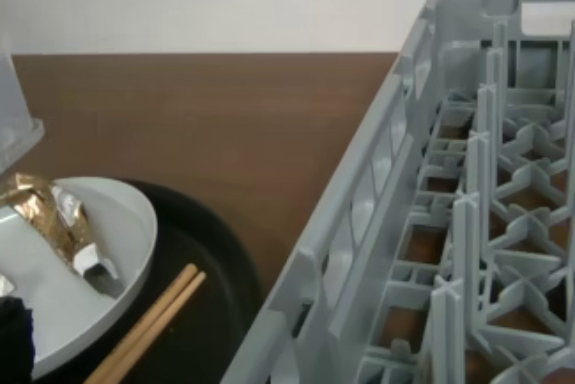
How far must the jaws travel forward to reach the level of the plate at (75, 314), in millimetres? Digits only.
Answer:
189
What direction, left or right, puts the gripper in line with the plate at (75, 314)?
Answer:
left
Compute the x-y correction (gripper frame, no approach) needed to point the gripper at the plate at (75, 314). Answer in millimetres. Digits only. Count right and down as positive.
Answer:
-138, 176
